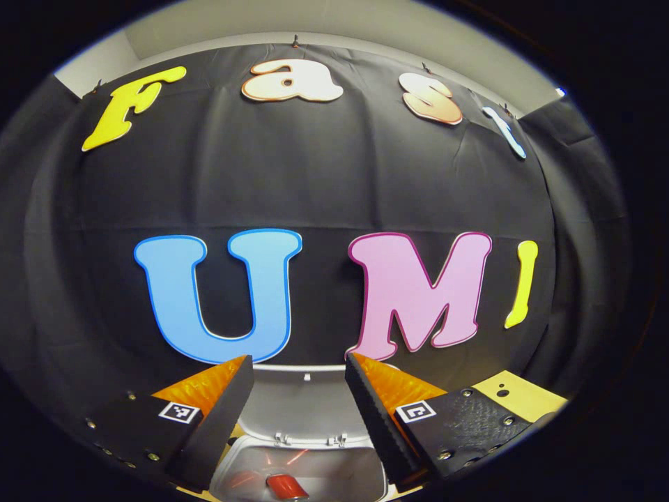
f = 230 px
From the camera's point of view, how much farther is pixel 415,259 than pixel 420,385, in inches? Digits only.
Answer: 13.2
For this image, determine the depth of pixel 175,390. Give it in inches. Digits only.
Answer: 2.7
Quick one: depth of pixel 224,328, in inches? Digits only.
Answer: 14.4
How far back from the lens is pixel 114,316, in inches? Digits only.
Answer: 12.3
how about pixel 201,232, is it farther than 20 in from the camera
Answer: no
what depth is pixel 256,239 at
Give it in inches. Digits only.
Answer: 14.8
